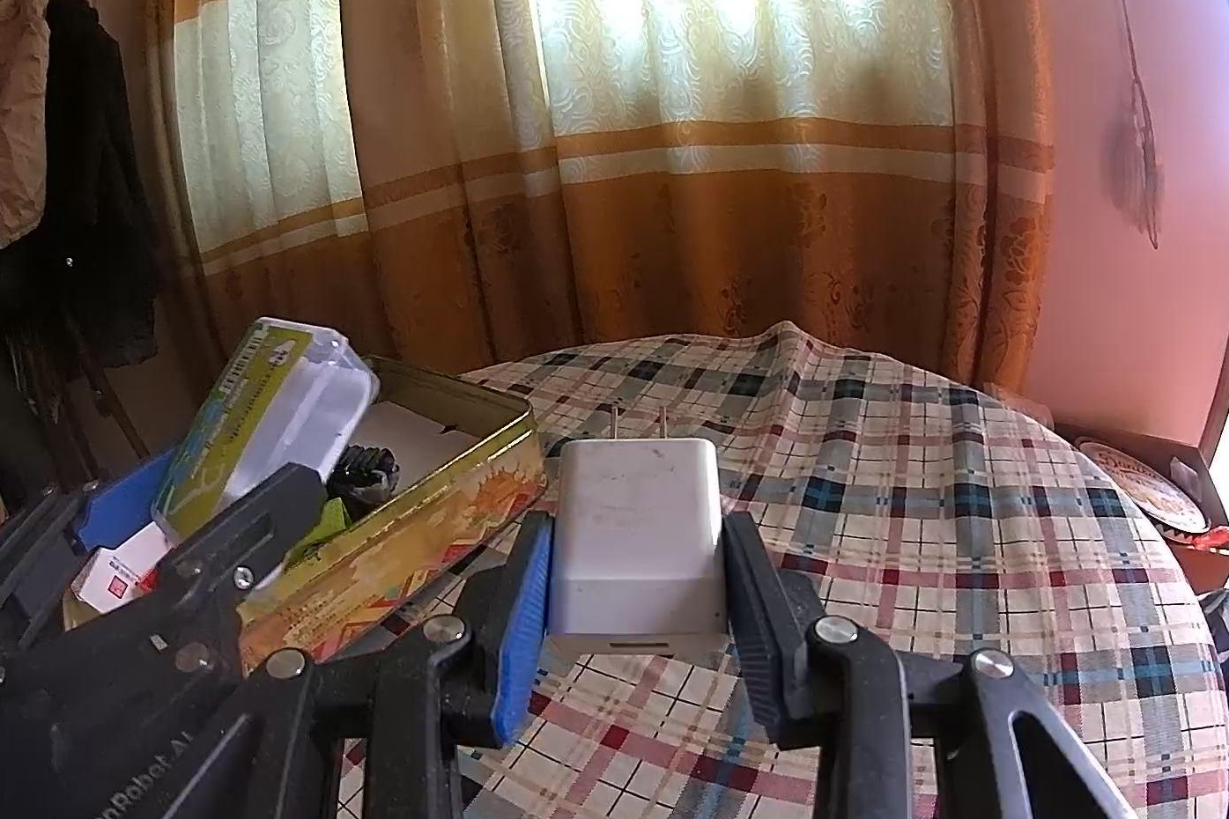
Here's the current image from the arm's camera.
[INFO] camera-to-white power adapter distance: 4 in.
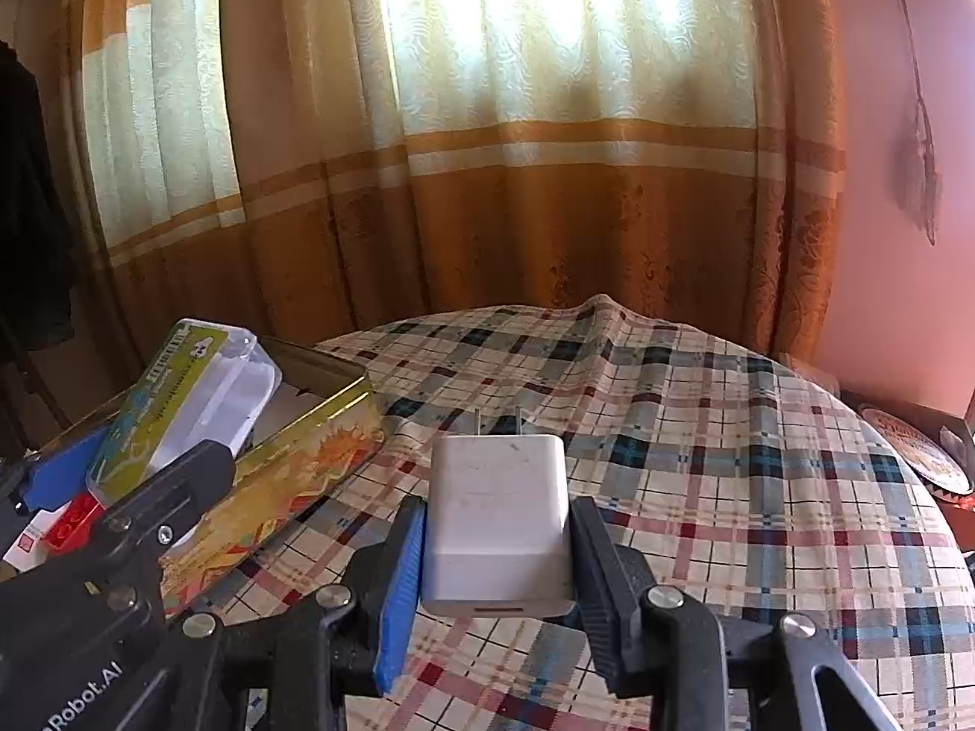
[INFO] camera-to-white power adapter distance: 4 in.
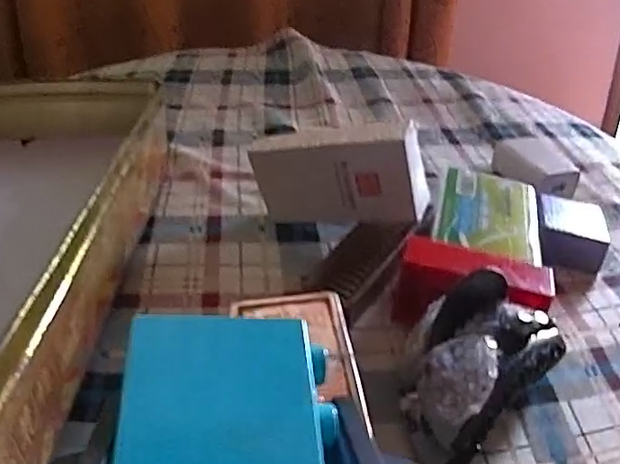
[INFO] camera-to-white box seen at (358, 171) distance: 9 in.
